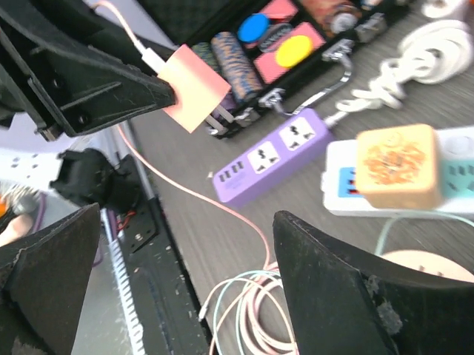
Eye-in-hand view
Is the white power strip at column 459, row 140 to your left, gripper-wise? No.
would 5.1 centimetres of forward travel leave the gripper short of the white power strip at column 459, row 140 Yes.
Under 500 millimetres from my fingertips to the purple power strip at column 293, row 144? Yes.
